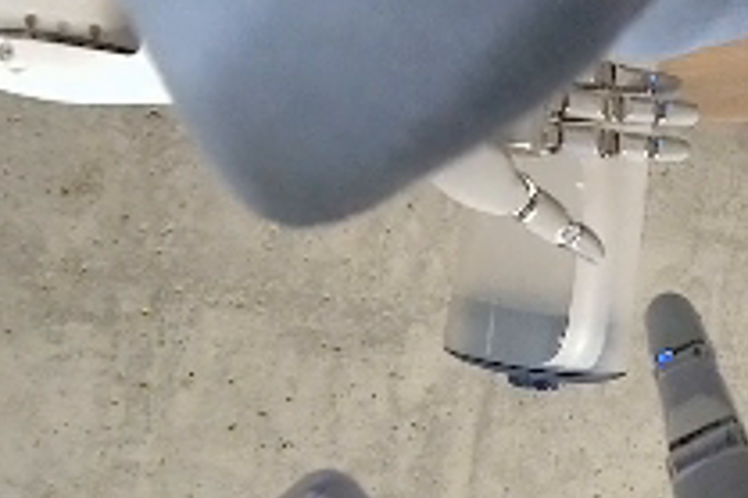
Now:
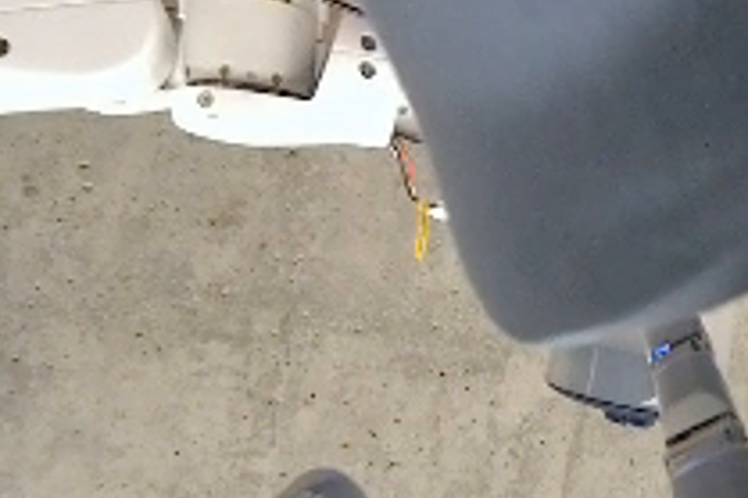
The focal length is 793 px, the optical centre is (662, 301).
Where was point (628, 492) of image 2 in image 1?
[540, 461]
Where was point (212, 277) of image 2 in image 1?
[68, 252]
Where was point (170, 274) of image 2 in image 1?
[17, 249]
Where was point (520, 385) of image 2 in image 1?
[422, 355]
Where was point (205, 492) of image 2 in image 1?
[73, 486]
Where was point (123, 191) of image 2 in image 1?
out of view
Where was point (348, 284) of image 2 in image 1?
[227, 256]
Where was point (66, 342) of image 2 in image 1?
out of view
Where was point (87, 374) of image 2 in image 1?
out of view
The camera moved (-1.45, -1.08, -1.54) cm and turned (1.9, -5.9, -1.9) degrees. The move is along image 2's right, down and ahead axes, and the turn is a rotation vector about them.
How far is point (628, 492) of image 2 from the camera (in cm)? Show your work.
Same point in image 1: (540, 461)
Lens distortion: small, but non-square pixels can throw off triangulation
Depth by eye ≈ 105.8 cm
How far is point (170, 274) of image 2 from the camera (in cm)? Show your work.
Same point in image 1: (17, 249)
Lens distortion: small
Corrected for the turn = (17, 249) rotated by (-1.9, 5.9, 1.9) degrees = (145, 260)
Parallax in x = 145 − 170 = -25 px
Pixels from centre = 145 − 662 = -517 px
Depth = (focal length × move right − pixels from centre × move ahead) / parallax = (793 × (-1.45) − (-517) × (-1.54)) / (-25) = (-1149.85 − 796.18) / (-25) = -1946.03 / (-25) = 77.8 cm
